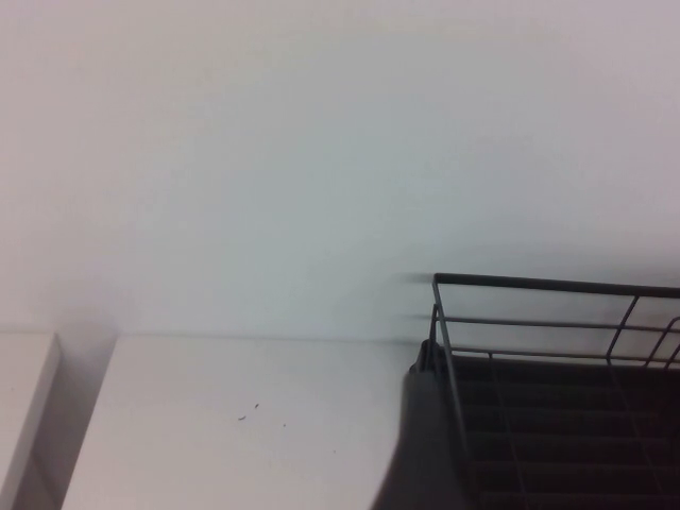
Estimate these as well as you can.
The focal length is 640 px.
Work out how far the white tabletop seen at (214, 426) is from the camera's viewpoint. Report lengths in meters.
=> 0.606 m
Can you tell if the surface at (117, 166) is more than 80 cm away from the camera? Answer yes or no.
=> no
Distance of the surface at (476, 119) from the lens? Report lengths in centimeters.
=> 50.9 cm
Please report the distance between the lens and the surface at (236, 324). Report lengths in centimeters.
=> 67.0 cm
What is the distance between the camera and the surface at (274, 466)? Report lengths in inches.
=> 22.8 in
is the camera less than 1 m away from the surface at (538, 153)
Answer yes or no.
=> yes
